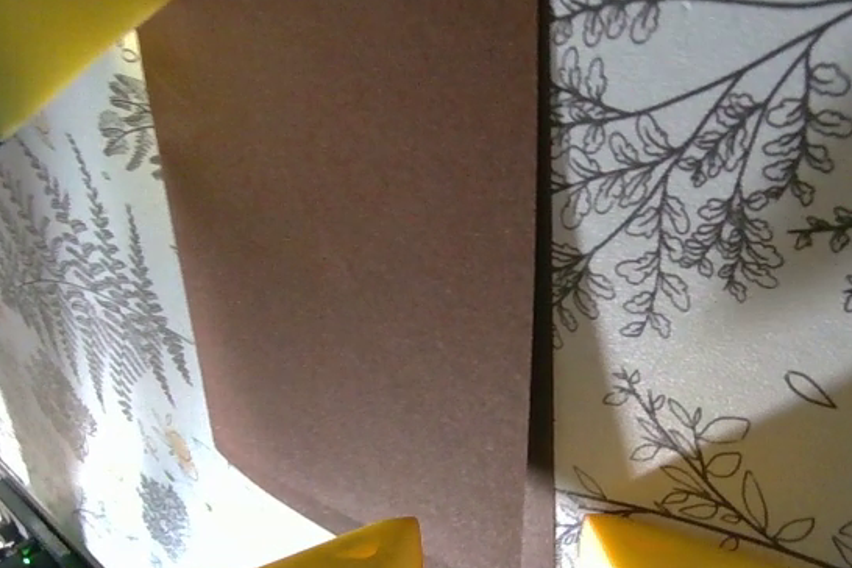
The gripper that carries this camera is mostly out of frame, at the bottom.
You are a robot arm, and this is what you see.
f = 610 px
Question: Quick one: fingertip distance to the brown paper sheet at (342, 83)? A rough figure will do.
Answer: Around 3 in.

